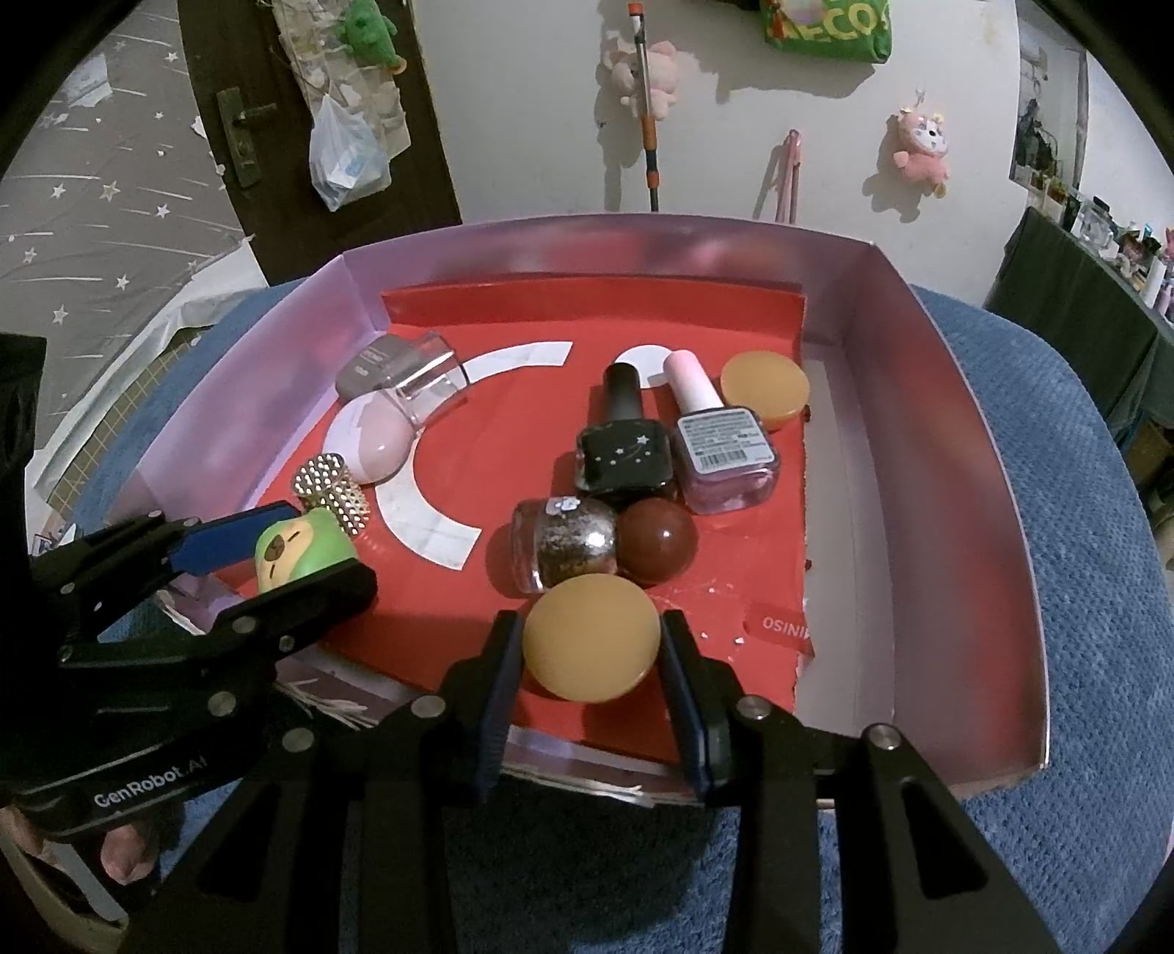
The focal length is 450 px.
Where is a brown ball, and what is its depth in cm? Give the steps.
Location: (657, 540)
Edge pixels: (656, 497), (659, 585)
Size in the image = √((659 − 656)² + (585 − 497)²) = 88 px
Real size ≈ 2.6 cm
Depth = focal length × real size ÷ size in the image = 450 × 2.6 ÷ 88 = 13.3 cm
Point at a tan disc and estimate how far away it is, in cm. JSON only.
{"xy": [762, 384], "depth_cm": 16.8}
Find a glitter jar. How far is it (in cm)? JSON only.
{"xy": [564, 542], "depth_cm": 13.2}
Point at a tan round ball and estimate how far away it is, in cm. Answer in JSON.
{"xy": [592, 638], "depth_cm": 11.4}
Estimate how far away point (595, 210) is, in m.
1.177
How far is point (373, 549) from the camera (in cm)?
16.9
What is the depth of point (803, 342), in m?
0.212
